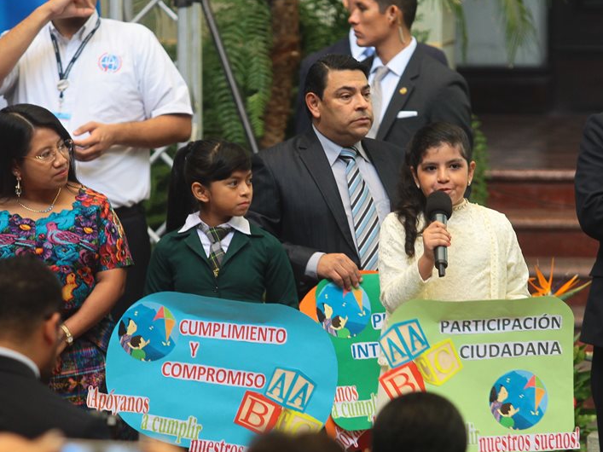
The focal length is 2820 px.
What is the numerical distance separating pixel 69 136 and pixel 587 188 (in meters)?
2.00

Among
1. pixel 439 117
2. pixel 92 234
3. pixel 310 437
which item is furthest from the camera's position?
pixel 439 117

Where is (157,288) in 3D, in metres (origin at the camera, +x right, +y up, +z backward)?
(-0.54, -0.24, -10.59)

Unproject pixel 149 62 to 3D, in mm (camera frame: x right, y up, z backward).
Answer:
(-671, 722, -12497)

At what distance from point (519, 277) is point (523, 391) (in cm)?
61

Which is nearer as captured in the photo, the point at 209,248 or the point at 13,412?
the point at 13,412

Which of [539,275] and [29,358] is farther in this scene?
[539,275]

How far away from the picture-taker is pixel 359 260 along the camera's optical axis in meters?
11.3

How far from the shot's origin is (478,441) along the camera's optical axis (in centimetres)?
994

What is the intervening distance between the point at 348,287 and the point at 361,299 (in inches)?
2.8

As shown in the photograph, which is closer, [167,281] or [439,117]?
[167,281]

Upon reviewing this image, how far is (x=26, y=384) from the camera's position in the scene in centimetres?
670

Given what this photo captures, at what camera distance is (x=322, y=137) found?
37.8 feet

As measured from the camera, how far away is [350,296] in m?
10.7

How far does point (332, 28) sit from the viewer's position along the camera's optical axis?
1912 centimetres

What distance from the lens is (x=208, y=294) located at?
1045 centimetres

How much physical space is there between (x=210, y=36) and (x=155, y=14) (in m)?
0.97

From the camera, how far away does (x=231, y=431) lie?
998cm

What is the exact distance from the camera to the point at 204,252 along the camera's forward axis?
10466 mm

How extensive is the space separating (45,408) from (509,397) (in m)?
3.64

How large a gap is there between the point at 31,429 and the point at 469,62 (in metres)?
19.1

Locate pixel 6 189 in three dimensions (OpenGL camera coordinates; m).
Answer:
(-1.09, 0.13, -10.41)

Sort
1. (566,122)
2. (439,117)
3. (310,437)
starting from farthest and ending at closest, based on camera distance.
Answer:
(566,122) > (439,117) > (310,437)
